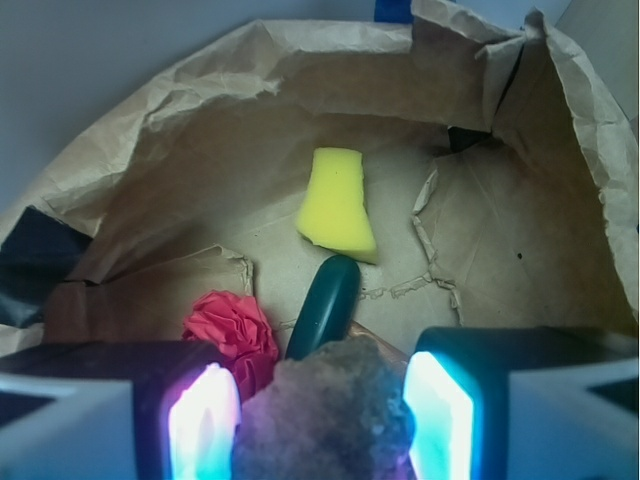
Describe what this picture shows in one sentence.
A gripper with glowing fingertips holds a rough grey lump above an open container lined with crumpled brown paper, where a yellow piece, a dark green rounded object and a crinkled red ball can be seen.
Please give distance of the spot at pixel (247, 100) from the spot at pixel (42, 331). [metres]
0.111
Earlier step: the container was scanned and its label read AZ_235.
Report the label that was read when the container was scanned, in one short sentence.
The label read AZ_235.
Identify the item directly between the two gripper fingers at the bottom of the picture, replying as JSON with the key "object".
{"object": "rough grey rock-like lump"}
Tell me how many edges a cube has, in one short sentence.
A cube has twelve edges.
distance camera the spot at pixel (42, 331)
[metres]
0.101
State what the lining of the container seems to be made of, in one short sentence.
It seems to be made of brown paper.
